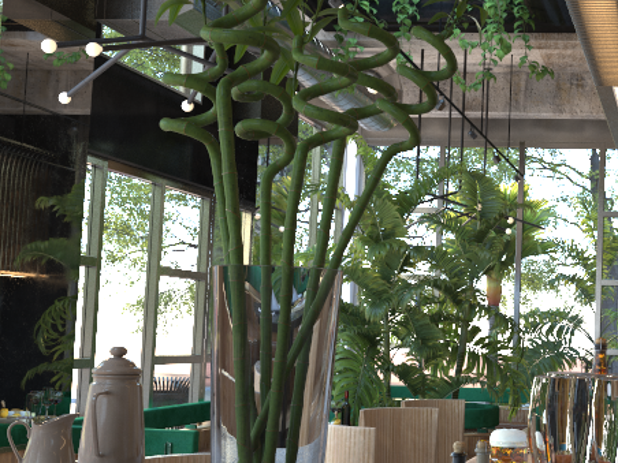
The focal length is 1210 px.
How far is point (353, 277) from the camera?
10844 millimetres

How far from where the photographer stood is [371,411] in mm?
5651

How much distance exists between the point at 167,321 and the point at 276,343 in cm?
844

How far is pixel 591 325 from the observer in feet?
45.8

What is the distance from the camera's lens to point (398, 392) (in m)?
14.3

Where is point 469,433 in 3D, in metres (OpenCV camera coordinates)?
(1.34, 1.70, 10.18)

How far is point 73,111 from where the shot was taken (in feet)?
25.5

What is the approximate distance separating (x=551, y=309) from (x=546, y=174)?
162cm

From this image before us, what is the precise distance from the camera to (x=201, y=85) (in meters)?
2.01

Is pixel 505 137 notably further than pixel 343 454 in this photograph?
Yes

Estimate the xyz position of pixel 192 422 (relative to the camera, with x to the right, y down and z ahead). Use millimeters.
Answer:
(-907, 1540, 10188)

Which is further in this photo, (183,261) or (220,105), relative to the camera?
(183,261)

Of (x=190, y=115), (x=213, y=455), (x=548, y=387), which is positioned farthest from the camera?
(x=190, y=115)

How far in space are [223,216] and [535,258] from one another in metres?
12.5

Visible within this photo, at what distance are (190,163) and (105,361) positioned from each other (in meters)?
7.85

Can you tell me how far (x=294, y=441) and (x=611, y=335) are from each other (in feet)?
41.2

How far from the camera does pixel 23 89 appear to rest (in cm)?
724

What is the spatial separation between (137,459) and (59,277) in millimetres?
5411

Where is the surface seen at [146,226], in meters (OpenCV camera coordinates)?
(-1.21, -0.04, 9.80)

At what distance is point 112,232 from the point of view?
365 inches

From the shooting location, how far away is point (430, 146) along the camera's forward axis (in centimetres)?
1472

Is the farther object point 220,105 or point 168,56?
point 168,56

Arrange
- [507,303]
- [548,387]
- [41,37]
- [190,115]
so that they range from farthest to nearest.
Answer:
1. [507,303]
2. [190,115]
3. [41,37]
4. [548,387]
